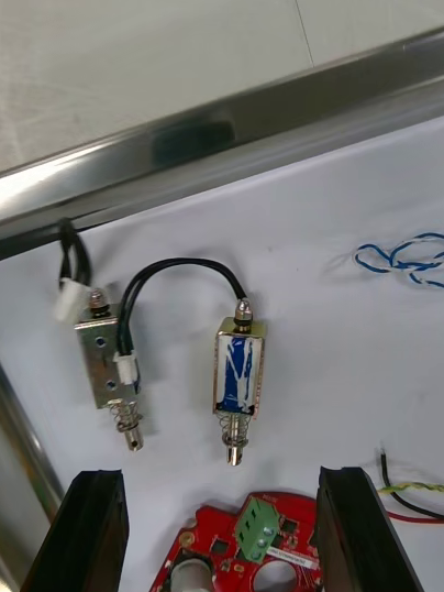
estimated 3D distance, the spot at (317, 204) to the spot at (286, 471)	0.106m
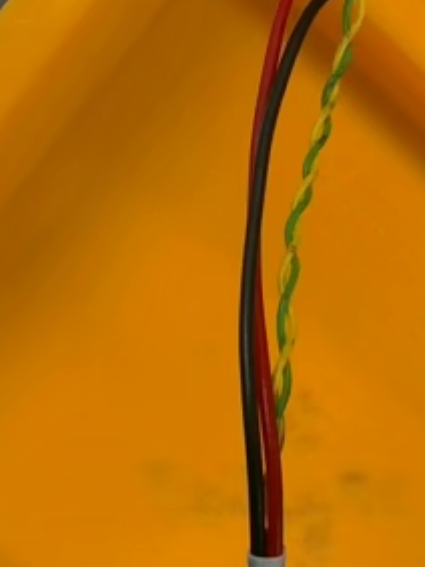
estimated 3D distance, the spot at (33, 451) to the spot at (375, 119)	0.175m
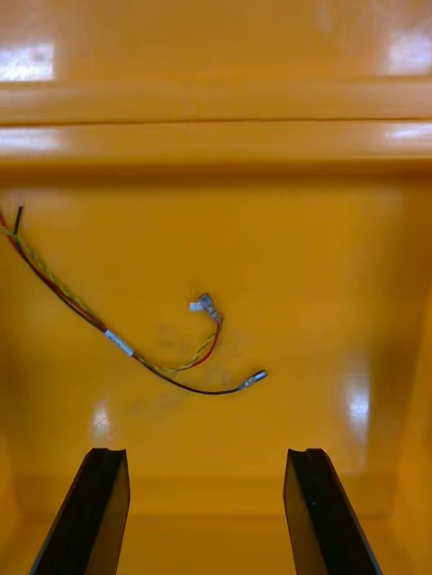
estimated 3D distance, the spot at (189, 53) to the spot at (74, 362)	0.203m
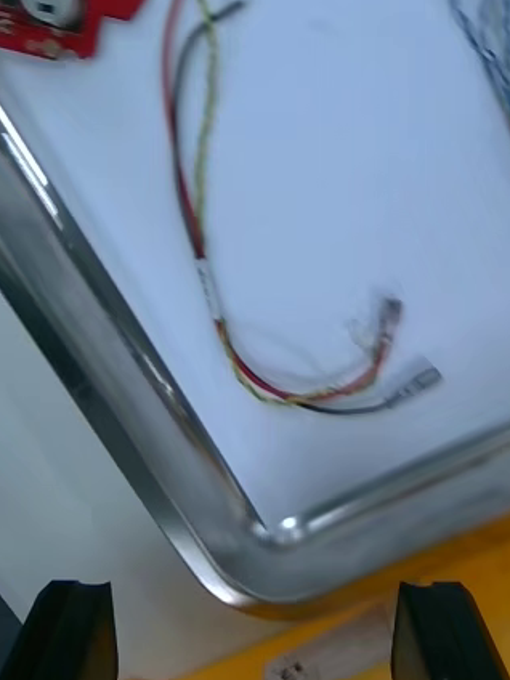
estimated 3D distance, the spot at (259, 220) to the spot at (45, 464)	0.139m
